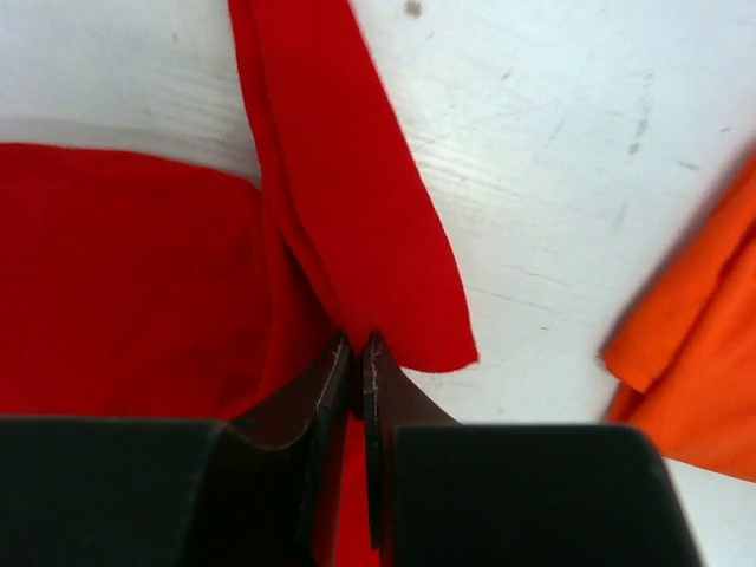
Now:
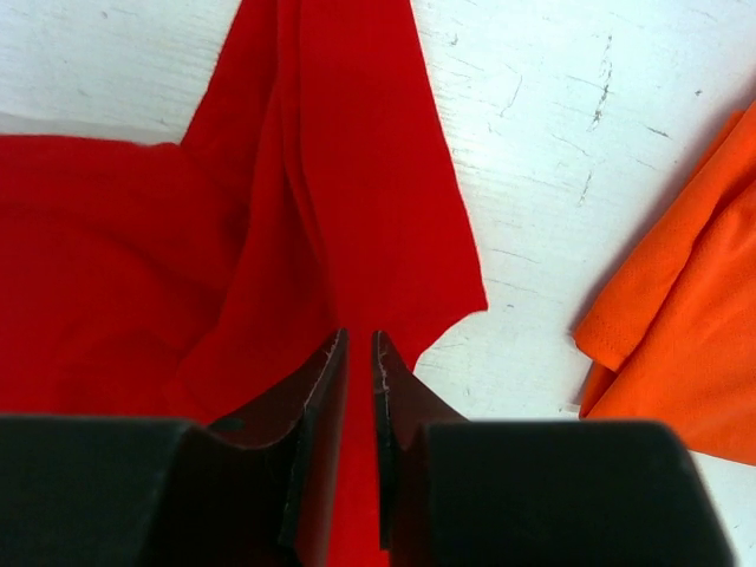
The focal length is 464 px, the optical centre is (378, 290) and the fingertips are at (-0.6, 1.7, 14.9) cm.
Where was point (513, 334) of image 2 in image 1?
[545, 356]
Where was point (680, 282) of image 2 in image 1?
[709, 308]
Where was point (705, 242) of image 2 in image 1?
[733, 271]
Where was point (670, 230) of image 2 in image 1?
[698, 259]
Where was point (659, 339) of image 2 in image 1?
[687, 362]
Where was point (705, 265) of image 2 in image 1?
[732, 292]
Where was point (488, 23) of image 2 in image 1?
[536, 59]
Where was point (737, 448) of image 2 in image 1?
[754, 468]
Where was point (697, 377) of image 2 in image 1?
[721, 399]
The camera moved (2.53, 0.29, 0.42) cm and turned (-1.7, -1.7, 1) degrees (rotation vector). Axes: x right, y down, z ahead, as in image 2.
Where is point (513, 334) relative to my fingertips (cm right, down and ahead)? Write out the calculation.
In image 1: (545, 356)
Lens distortion: small
With the camera's turn undone = (545, 356) rotated by (1.7, 1.7, -1) degrees = (561, 340)
Disparity in x = 561 - 513 = 48 px
Pixels from centre = 561 - 378 = 183 px
Depth = (focal length * move right - pixels from centre * move ahead) / disparity = (464 * 2.53 - 183 * 0.42) / 48 = (1173.92 - 76.86) / 48 = 1097.06 / 48 = 22.9 cm
Right of the camera = (x - centre x) * depth / focal length = (513 - 378) * 22.9 / 464 = 6.7 cm
Down from the camera = (y - centre y) * depth / focal length = (334 - 290) * 22.9 / 464 = 2.2 cm
Offset = (right, down, depth) - fingertips = (6.7, 2.2, 22.9) - (-0.6, 1.7, 14.9) = (7.3, 0.5, 8.0) cm
Would closing now pinch that exact spot? no
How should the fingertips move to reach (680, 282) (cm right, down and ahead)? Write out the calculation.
In image 1: (709, 308)
Lens distortion: small
With the camera's turn undone = (709, 308) rotated by (1.7, 1.7, -1) degrees = (730, 288)
Disparity in x = 730 - 680 = 50 px
Pixels from centre = 730 - 378 = 352 px
Depth = (focal length * move right - pixels from centre * move ahead) / disparity = (464 * 2.53 - 352 * 0.42) / 50 = (1173.92 - 147.84) / 50 = 1026.08 / 50 = 20.5 cm
Right of the camera ≈ 13.6 cm
Down from the camera ≈ -0.3 cm
Offset = (right, down, depth) - fingertips = (13.6, -0.3, 20.5) - (-0.6, 1.7, 14.9) = (14.2, -2.0, 5.6) cm
Would closing now pinch that exact spot? no
